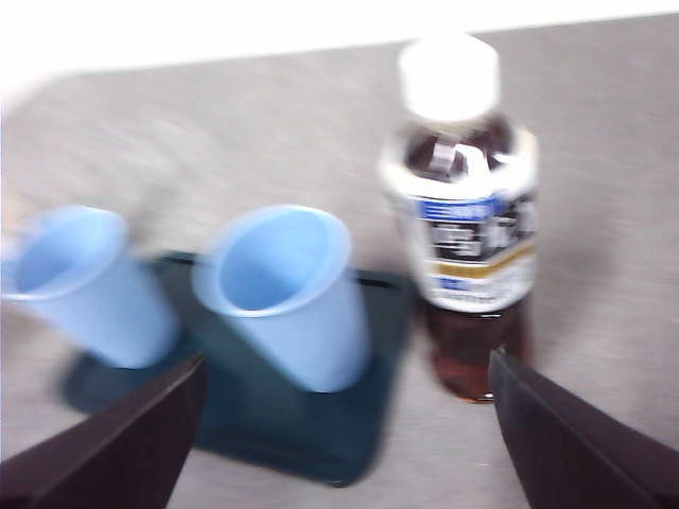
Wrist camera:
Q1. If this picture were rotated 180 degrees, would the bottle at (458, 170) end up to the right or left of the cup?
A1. left

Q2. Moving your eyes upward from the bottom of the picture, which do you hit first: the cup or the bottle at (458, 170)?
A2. the cup

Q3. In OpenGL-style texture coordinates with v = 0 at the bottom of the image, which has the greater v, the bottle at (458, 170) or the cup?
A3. the bottle

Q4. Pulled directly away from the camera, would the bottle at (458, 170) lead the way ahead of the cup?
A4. no

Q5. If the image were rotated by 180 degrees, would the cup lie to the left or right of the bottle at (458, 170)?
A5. right

